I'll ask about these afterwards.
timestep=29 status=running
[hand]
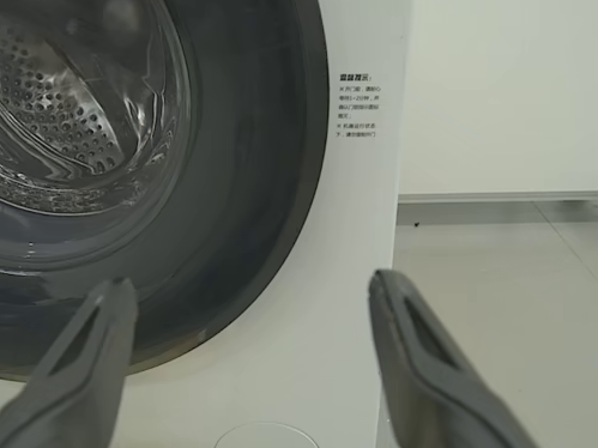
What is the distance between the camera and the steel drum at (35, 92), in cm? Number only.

47.3

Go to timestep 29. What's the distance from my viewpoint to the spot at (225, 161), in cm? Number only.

42.5

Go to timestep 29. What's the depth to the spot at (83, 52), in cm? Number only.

45.3

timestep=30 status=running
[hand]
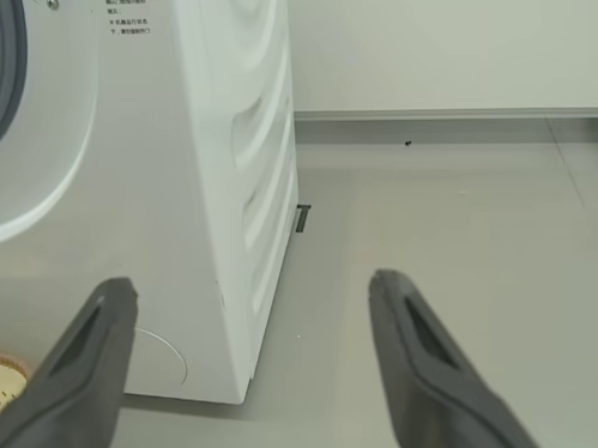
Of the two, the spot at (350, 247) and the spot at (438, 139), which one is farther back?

spot at (438, 139)

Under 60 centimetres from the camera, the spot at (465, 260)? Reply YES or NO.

NO.

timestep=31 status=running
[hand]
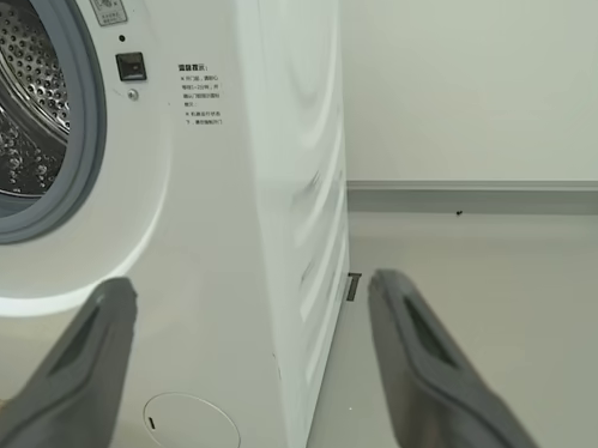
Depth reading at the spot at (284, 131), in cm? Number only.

52.5

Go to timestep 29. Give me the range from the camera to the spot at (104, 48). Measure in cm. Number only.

44.9

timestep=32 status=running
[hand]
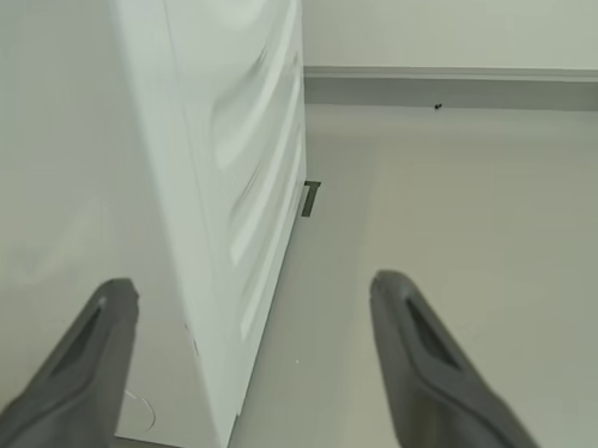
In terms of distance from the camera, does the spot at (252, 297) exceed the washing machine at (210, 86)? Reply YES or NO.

YES.

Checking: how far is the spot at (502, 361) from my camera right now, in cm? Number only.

61.5

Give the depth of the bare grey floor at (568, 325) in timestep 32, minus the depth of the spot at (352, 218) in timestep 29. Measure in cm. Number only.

17.6

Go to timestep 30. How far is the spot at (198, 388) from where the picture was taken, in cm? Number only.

63.2

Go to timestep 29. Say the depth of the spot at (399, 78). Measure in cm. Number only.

42.0

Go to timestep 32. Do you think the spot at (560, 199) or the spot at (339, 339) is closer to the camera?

spot at (339, 339)

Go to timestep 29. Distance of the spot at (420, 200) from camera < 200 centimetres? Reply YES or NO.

YES.

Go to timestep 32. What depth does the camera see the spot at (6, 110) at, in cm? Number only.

29.9

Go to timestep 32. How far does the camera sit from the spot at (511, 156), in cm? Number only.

88.3

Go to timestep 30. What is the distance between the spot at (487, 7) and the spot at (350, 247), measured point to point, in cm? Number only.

46.6

